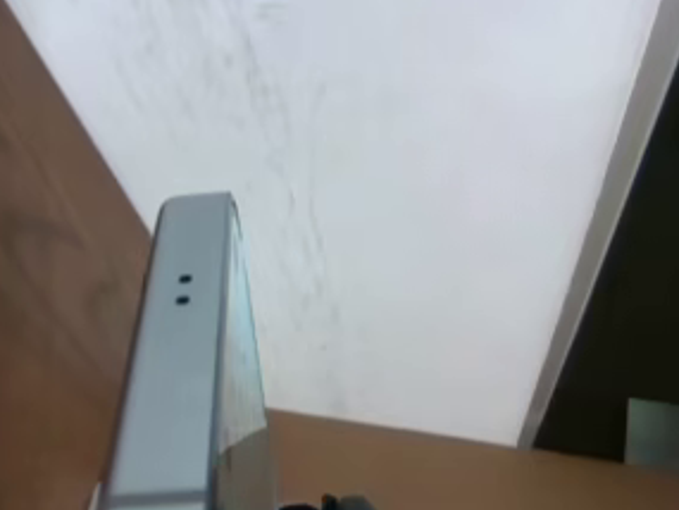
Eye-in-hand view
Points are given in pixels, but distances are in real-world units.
[INFO] the spot at pixel (608, 439) ↔ the spot at pixel (582, 370) distance: 102 mm
[INFO] lens-to-spot at pixel (313, 325) distance: 807 mm
[INFO] camera depth of the spot at pixel (491, 234): 590 mm
